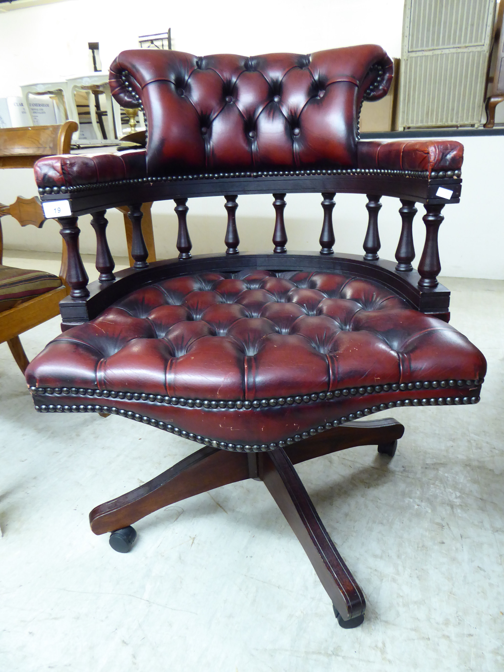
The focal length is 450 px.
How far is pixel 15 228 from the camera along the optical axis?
352 cm

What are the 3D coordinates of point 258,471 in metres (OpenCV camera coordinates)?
(0.01, 0.28, 0.94)

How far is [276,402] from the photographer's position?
60 cm

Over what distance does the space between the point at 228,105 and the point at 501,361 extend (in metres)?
1.25

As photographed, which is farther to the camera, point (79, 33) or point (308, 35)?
point (79, 33)

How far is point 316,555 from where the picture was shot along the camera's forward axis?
777mm

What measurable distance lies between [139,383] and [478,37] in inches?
94.7

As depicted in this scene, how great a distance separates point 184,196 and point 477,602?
1.02 m

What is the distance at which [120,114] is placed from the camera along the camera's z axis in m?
2.79

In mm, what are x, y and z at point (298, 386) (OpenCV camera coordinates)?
(62, 68, 602)

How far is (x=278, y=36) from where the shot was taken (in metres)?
2.58

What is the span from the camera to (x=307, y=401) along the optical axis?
0.61 meters

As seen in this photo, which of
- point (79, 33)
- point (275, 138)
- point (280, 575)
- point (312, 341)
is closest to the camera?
point (312, 341)

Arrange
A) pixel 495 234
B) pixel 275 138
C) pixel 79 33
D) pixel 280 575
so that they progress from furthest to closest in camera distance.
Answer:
pixel 79 33 > pixel 495 234 > pixel 275 138 > pixel 280 575

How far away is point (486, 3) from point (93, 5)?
7.63ft

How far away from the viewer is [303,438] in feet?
2.15

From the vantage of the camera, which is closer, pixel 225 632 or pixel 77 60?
pixel 225 632

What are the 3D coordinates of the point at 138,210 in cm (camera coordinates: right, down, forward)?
(-26, -29, 104)

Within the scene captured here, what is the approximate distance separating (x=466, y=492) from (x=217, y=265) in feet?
2.61

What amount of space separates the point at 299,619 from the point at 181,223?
889 mm

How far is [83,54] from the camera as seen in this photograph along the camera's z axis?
3.02 meters

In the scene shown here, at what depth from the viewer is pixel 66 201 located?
0.74 m

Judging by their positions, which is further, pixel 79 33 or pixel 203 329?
pixel 79 33
